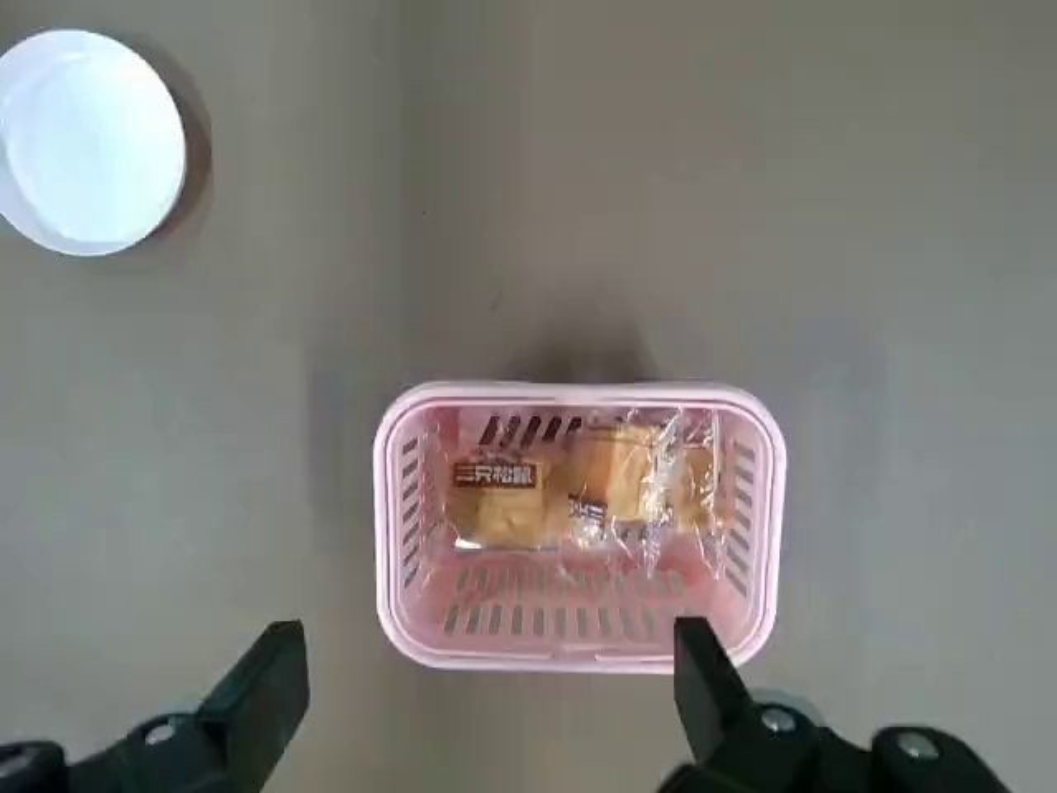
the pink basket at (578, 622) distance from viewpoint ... 49.8 cm
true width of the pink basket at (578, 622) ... 28.0 cm
